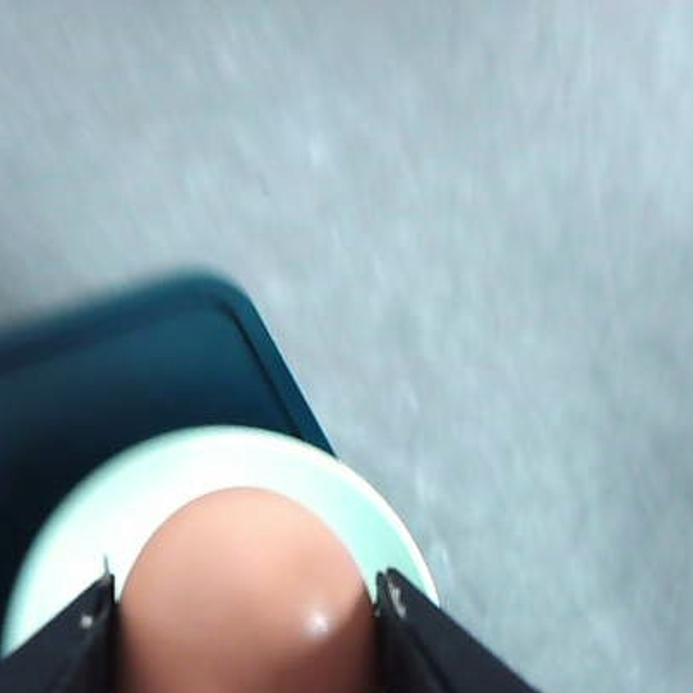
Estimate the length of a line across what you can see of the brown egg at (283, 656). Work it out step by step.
Actual size ≈ 3.7 cm
Edges: (119, 656), (374, 656)
Apparent size = 374 − 119 = 255 px
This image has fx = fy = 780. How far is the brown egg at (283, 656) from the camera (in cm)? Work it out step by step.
Distance = focal length × actual size / apparent size = 780 × 3.7 / 255 = 11.3 cm
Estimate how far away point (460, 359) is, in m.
0.38
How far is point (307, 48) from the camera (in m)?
0.43
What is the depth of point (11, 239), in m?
0.33
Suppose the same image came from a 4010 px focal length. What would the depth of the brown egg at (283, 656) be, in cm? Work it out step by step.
Distance = focal length × actual size / apparent size = 4010 × 3.7 / 255 = 58.2 cm
